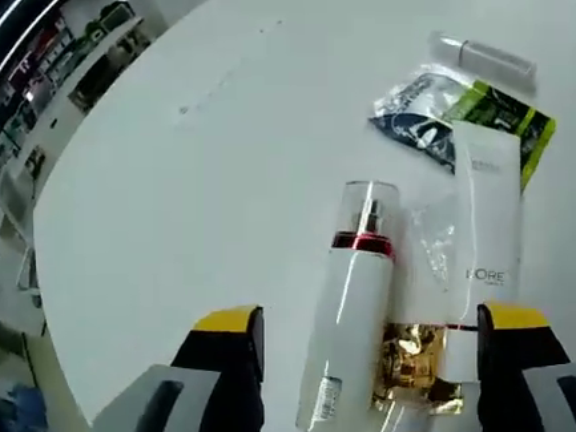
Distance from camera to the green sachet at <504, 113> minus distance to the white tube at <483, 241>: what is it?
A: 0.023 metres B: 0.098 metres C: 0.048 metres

C

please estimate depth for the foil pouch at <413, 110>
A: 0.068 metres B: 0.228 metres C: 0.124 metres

B

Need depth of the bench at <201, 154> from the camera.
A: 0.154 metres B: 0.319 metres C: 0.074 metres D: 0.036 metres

B

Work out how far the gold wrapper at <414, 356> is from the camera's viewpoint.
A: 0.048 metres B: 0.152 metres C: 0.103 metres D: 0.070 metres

B

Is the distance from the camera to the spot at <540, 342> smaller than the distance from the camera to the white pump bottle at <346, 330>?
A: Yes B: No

A

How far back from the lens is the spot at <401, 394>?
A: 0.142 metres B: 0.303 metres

A

